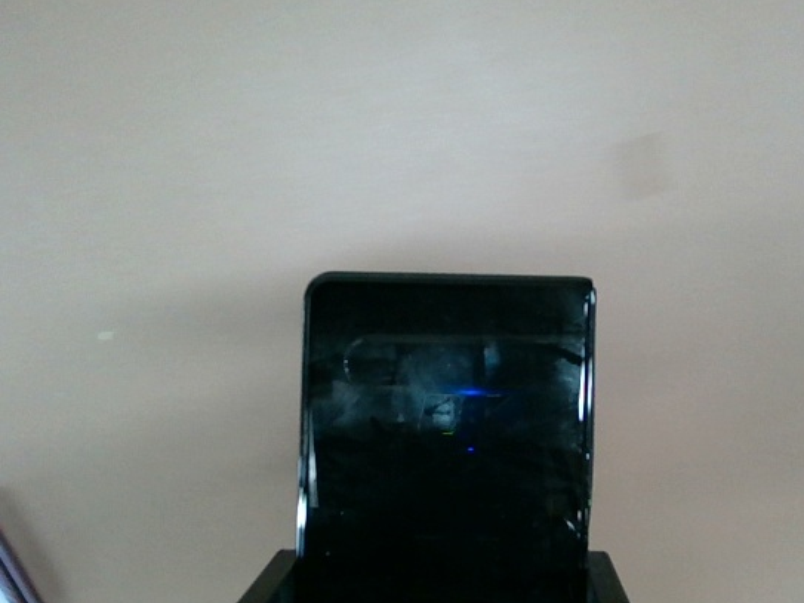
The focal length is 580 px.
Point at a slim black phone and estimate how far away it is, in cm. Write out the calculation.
Location: (446, 431)
Edges: (300, 488), (590, 493)
Span in the image = √((590 - 300)² + (493 - 488)²) = 290 px
Actual span ≈ 7.1 cm
Depth = focal length × actual span / span in the image = 580 × 7.1 / 290 = 14.2 cm
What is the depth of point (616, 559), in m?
0.34
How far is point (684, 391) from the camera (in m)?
0.32
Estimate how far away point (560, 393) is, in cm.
13.9
